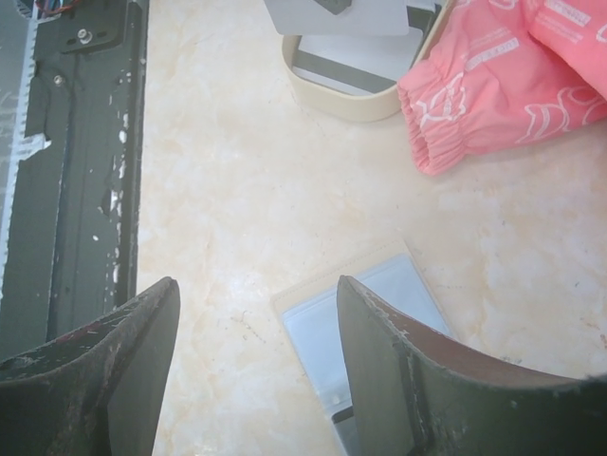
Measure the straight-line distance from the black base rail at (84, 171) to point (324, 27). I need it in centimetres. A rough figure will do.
Approx. 25 centimeters.
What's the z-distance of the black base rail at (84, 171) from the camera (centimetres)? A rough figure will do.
Approx. 36 centimeters.
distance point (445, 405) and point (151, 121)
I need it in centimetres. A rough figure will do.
Approx. 36 centimeters.
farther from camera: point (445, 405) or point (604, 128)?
Point (604, 128).
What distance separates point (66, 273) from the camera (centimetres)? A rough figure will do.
Approx. 34 centimeters.
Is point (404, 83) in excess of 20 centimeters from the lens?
Yep.
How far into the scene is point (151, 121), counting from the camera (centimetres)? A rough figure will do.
Approx. 36 centimeters.
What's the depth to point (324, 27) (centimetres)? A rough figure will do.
Approx. 26 centimeters.
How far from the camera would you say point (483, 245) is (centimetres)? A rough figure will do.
Approx. 28 centimeters.
